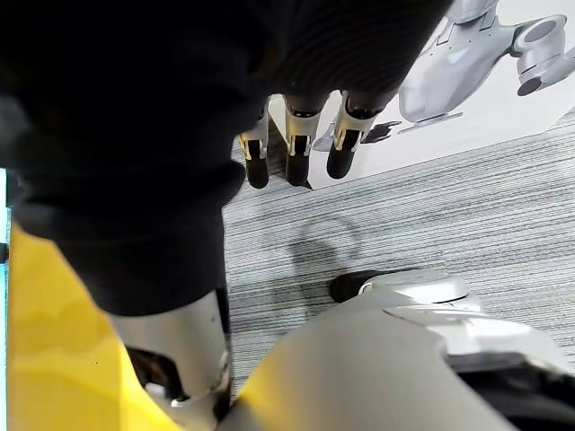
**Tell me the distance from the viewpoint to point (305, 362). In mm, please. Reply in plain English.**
Point (305, 362) lies at roughly 91 millimeters from the camera.

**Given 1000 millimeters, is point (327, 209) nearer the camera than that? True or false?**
True.

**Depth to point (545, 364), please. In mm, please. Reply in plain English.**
The camera depth at point (545, 364) is 104 millimeters.

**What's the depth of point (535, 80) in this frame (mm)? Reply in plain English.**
The z-distance from the camera to point (535, 80) is 328 millimeters.

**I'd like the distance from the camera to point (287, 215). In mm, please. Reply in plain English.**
The estimated depth of point (287, 215) from the camera is 602 millimeters.

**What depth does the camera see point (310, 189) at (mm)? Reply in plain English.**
The depth of point (310, 189) is 594 millimeters.

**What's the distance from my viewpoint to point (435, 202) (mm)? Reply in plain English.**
Along the camera's viewing axis, point (435, 202) is 511 millimeters out.

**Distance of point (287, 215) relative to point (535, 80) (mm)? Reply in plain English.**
Measured in 3D, the distance from point (535, 80) to point (287, 215) is 439 millimeters.

